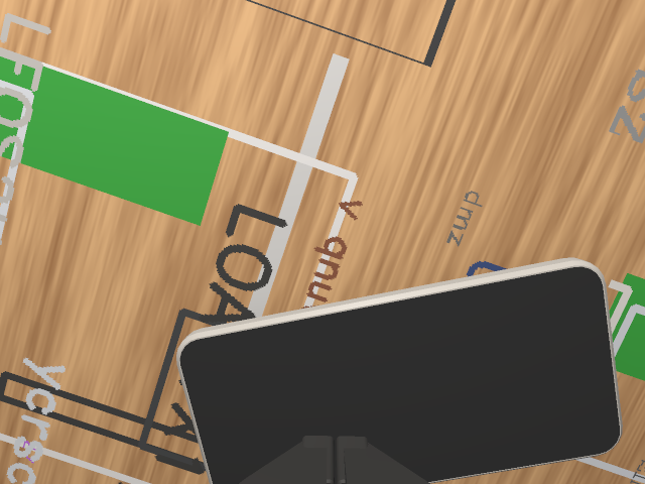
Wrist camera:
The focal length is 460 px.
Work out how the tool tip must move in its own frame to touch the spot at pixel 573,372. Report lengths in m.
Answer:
right: 0.087, then up: 0.002, then forward: 0.045
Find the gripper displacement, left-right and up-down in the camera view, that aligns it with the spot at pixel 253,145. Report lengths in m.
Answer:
left: 0.029, then up: 0.082
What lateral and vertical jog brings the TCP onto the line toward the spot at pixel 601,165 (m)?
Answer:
right: 0.094, then up: 0.075
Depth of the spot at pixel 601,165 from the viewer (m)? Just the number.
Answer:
0.162
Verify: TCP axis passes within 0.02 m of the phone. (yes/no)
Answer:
no
